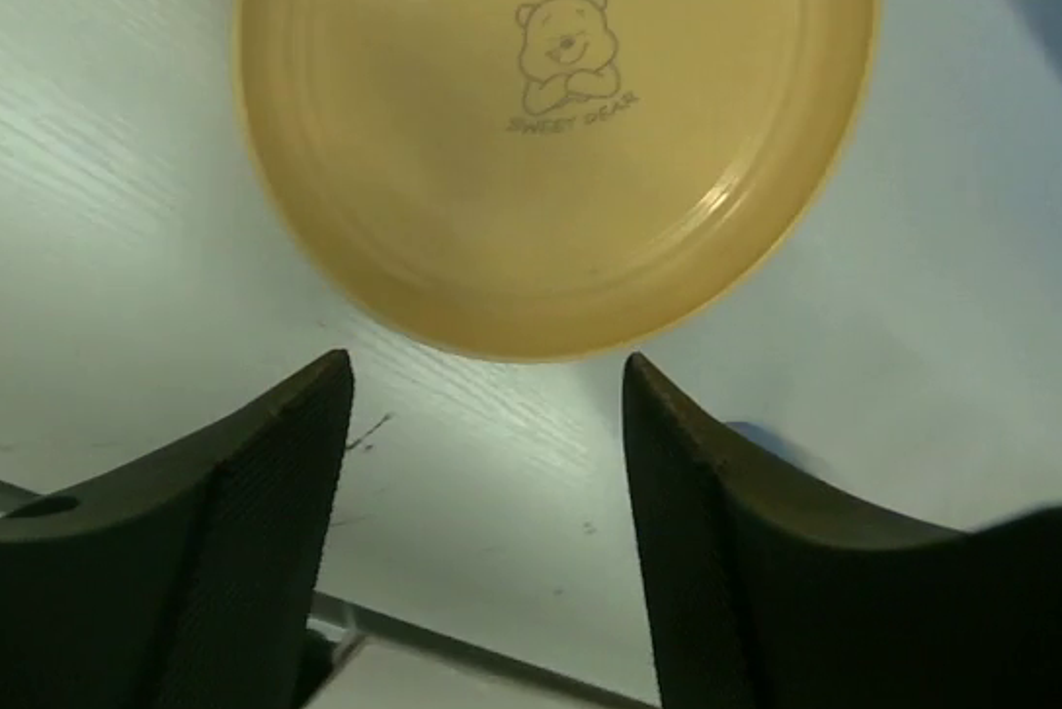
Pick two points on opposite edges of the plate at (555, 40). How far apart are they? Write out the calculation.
Real size ≈ 19.7 cm
Edge pixels: (237, 80), (865, 80)
Apparent size = 865 − 237 = 628 px
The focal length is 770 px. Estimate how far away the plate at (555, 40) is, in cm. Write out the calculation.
Distance from the camera = focal length × real size / apparent size = 770 × 19.7 / 628 = 24.2 cm
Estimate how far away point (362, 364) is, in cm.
28.1
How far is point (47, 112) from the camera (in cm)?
21.8
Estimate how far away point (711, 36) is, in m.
0.254
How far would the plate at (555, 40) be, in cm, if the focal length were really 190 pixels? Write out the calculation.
Distance from the camera = focal length × real size / apparent size = 190 × 19.7 / 628 = 6.0 cm
